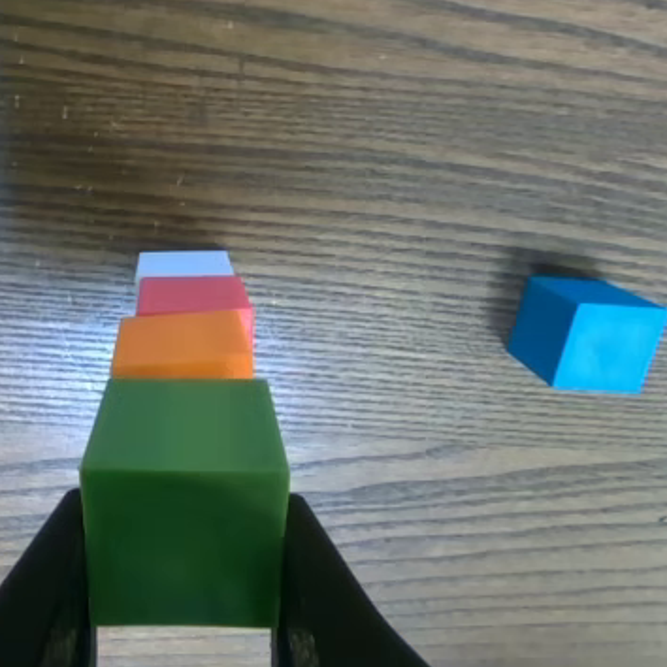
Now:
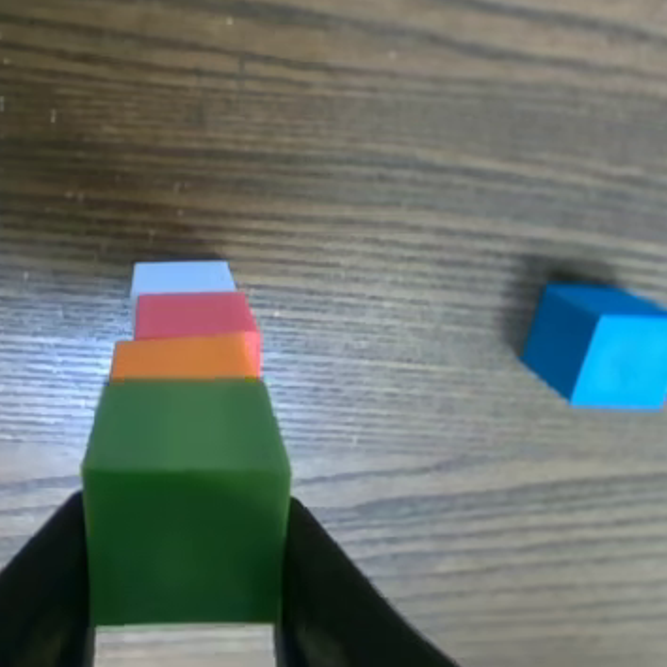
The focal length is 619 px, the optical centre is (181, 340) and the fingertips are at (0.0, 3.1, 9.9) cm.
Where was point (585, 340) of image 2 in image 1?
[565, 328]
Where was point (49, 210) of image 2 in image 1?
[60, 201]
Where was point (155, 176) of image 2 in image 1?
[159, 170]
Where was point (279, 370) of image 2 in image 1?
[276, 356]
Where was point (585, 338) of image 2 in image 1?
[565, 327]
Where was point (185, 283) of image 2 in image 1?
[187, 271]
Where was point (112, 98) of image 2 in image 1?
[119, 97]
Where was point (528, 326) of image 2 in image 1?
[513, 316]
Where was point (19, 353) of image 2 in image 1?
[30, 337]
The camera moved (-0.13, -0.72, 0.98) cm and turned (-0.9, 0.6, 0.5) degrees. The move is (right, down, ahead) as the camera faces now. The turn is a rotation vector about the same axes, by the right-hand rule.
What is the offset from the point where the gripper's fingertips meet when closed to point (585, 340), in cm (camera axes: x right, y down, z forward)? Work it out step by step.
In image 1: (565, 328)
Lens distortion: small
Without the rotation = (565, 328) rotated by (0.9, -0.6, -0.5) degrees = (556, 315)
Disparity in x = 556 - 585 = -29 px
Pixels from centre = 556 - 181 = 375 px
Depth = (focal length × move right - pixels from centre × move ahead) / disparity = (619 × (-0.13) - 375 × 0.98) / (-29) = (-80.47 - 367.5) / (-29) = -447.97 / (-29) = 15.4 cm
Right of the camera = (x - centre x) × depth / focal length = (585 - 181) × 15.4 / 619 = 10.1 cm
Down from the camera = (y - centre y) × depth / focal length = (340 - 340) × 15.4 / 619 = 0.0 cm
From the fingertips = (right, down, depth) - fingertips = (10.1, 0.0, 15.4) - (0.0, 3.1, 9.9) = (10.1, -3.1, 5.5) cm
Is that point where the fingertips would close? no
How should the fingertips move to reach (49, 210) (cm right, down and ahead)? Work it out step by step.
In image 1: (60, 201)
Lens distortion: small
Without the rotation = (60, 201) rotated by (0.9, -0.6, -0.5) degrees = (52, 192)
Disparity in y = 192 - 210 = -18 px
Pixels from centre = 192 - 340 = -148 px
Depth = (focal length × move down - pixels from centre × move ahead) / disparity = (619 × (-0.72) - (-148) × 0.98) / (-18) = (-445.68 - (-145.04)) / (-18) = -300.64 / (-18) = 16.7 cm
Right of the camera = (x - centre x) × depth / focal length = (49 - 181) × 16.7 / 619 = -3.6 cm
Down from the camera = (y - centre y) × depth / focal length = (210 - 340) × 16.7 / 619 = -3.5 cm
From the fingertips = (right, down, depth) - fingertips = (-3.6, -3.5, 16.7) - (0.0, 3.1, 9.9) = (-3.6, -6.6, 6.8) cm
Is that point where the fingertips would close? no
